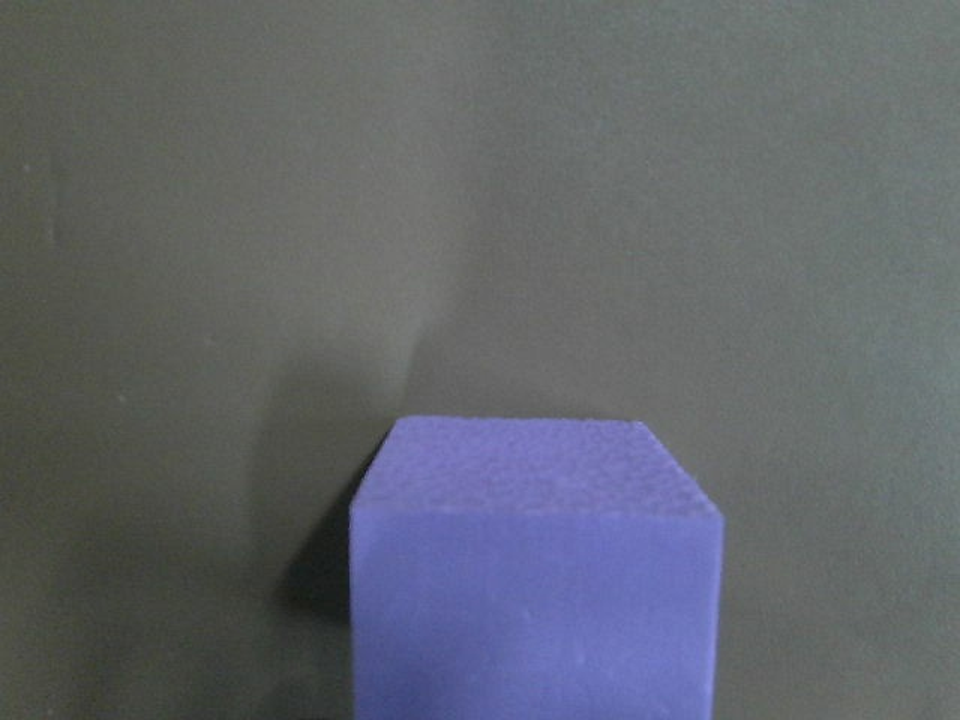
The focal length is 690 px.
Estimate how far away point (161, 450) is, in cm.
17.4
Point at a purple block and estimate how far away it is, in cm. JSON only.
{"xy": [534, 558], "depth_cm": 10.9}
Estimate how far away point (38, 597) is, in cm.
18.0
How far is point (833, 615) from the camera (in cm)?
18.1
